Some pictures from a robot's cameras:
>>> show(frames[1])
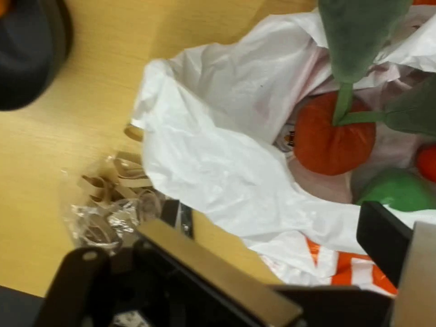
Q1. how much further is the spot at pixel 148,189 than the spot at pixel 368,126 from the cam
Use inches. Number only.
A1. 4.5

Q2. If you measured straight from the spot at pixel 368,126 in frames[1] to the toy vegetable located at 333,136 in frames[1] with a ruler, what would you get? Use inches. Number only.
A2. 1.4

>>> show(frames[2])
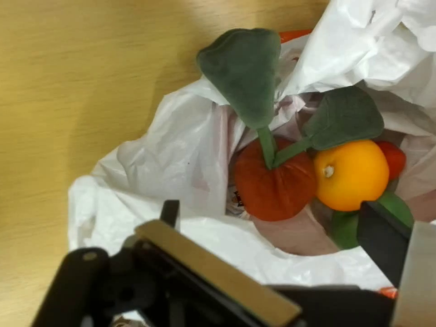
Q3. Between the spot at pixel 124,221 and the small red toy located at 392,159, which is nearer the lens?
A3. spot at pixel 124,221

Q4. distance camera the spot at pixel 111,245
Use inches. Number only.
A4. 10.0

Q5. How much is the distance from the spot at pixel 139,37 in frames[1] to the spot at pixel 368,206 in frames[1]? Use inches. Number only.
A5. 12.1

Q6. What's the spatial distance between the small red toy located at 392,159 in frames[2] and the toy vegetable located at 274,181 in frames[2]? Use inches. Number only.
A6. 5.4

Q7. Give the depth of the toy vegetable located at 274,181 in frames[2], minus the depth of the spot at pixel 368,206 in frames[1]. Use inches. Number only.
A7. 6.2

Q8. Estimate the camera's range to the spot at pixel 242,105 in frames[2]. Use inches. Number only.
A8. 11.4

